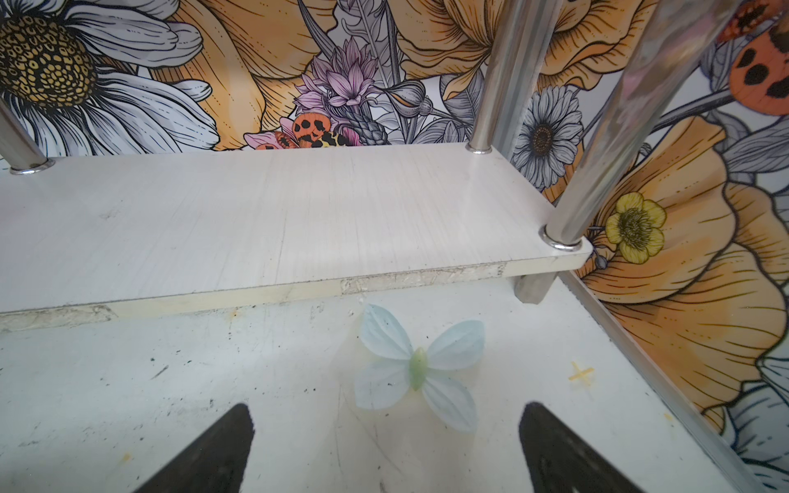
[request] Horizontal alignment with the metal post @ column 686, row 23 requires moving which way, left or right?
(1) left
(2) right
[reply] 2
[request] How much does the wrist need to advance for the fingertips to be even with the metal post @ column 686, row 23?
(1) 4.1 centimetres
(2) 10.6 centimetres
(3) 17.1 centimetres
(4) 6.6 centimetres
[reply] 2
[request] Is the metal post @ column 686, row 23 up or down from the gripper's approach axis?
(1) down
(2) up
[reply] 2
